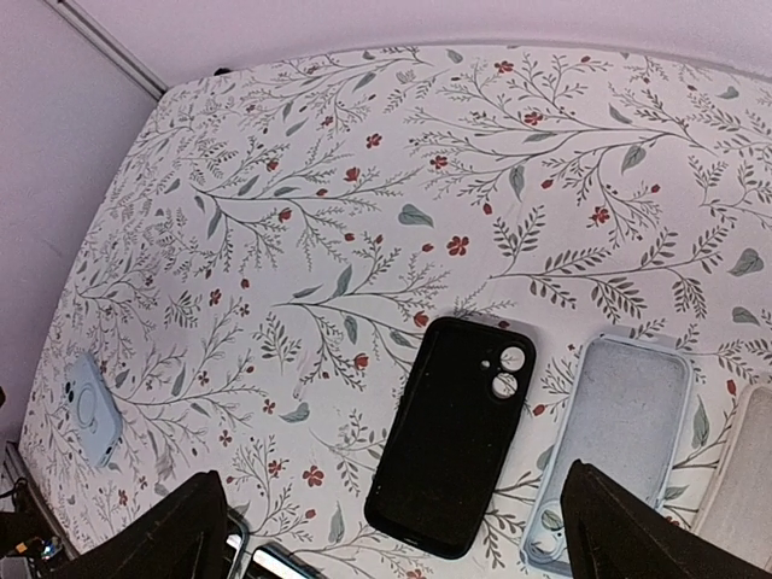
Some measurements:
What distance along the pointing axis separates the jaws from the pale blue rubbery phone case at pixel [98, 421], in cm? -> 21.2 cm
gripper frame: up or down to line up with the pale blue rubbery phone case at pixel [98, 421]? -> down
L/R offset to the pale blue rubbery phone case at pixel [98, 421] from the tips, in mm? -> left: 331 mm
